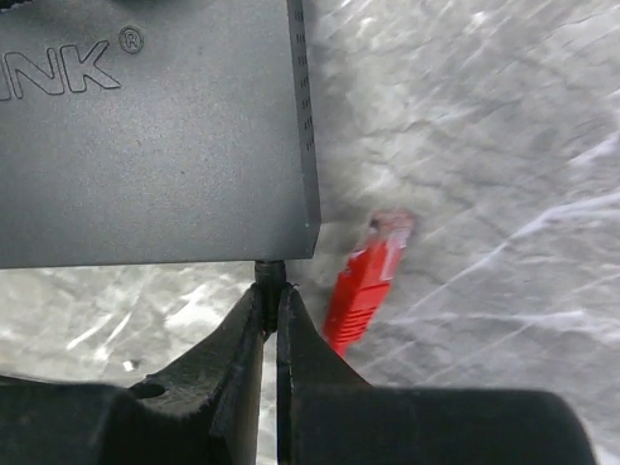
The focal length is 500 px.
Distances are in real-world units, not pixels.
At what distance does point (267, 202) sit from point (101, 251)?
4.6 cm

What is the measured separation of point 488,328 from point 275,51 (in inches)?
3.97

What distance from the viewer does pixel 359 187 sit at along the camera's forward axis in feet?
0.455

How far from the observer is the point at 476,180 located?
13.5 centimetres

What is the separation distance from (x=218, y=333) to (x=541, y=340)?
0.100 m

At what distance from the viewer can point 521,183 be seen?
0.439 feet

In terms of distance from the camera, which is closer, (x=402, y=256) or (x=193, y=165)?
(x=193, y=165)

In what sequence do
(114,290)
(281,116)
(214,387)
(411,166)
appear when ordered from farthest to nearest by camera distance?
(114,290)
(411,166)
(281,116)
(214,387)

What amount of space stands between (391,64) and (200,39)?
1.89 inches

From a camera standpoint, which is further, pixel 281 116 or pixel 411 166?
pixel 411 166

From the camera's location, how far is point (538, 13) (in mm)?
119

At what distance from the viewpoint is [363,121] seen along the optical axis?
0.132m

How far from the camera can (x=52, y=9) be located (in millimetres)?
107

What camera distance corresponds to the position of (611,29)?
11.8cm

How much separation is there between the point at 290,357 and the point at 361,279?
0.156ft

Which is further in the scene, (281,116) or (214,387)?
(281,116)

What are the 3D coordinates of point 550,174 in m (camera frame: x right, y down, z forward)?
(0.063, -0.015, 0.132)

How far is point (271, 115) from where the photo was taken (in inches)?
4.47

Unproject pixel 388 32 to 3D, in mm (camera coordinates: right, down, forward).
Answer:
(19, -50, 124)

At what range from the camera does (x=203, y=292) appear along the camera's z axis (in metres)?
0.157

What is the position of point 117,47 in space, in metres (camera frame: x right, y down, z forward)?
(-0.043, -0.042, 0.110)

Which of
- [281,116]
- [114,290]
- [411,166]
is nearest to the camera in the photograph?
[281,116]

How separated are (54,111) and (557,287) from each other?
0.141m
